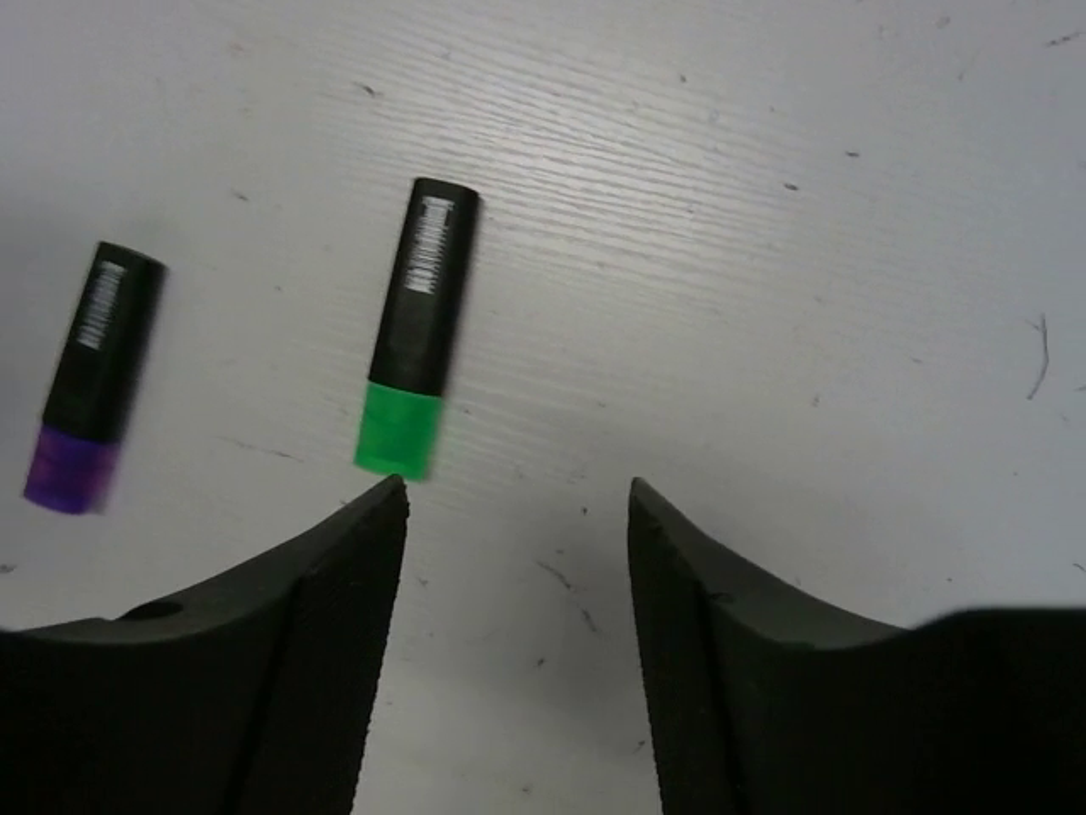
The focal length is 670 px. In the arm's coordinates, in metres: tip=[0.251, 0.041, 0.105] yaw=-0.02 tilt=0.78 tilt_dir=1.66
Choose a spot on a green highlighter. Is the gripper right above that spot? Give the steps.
Green highlighter: pixel (413, 355)
Going straight down, the gripper lands at: (554, 432)
Gap right in the picture ≈ -0.048 m
Gap up in the picture ≈ 0.028 m
Picture right, in the arm's axes = (cos(yaw), sin(yaw)) = (cos(-0.02), sin(-0.02)) = (1.000, -0.020)
Picture up, in the arm's axes = (-sin(yaw), cos(yaw)) = (0.020, 1.000)
Move = gap right × picture right + gap up × picture up = -0.048 × (1.000, -0.020) + 0.028 × (0.020, 1.000) = (-0.047, 0.029) m
Target = tip + move = (0.251, 0.041) + (-0.047, 0.029) = (0.204, 0.070) m
Length of the move = √((-0.047)² + 0.029²) = 0.055 m
Lined up (within 0.02 m)? 0.055 ≥ 0.02, so no
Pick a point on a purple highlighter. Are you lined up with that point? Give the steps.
Purple highlighter: pixel (89, 399)
Going straight down, the gripper lands at: (554, 432)
Gap right in the picture ≈ -0.173 m
Gap up in the picture ≈ 0.011 m
Picture right, in the arm's axes = (cos(yaw), sin(yaw)) = (cos(-0.02), sin(-0.02)) = (1.000, -0.020)
Picture up, in the arm's axes = (-sin(yaw), cos(yaw)) = (0.020, 1.000)
Move = gap right × picture right + gap up × picture up = -0.173 × (1.000, -0.020) + 0.011 × (0.020, 1.000) = (-0.173, 0.014) m
Target = tip + move = (0.251, 0.041) + (-0.173, 0.014) = (0.078, 0.055) m
Length of the move = √((-0.173)² + 0.014²) = 0.174 m
Lined up (within 0.02 m)? 0.174 ≥ 0.02, so no
